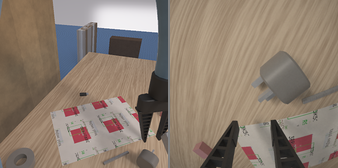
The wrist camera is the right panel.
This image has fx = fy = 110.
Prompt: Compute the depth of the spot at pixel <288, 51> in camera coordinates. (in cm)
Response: 11.6 cm

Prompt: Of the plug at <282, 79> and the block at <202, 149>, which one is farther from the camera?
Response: The block

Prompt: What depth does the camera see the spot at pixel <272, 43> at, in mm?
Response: 115 mm

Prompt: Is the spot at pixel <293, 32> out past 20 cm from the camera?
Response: No

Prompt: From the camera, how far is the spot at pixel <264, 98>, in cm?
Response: 10.1 cm

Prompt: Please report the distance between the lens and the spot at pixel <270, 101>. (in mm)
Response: 140 mm

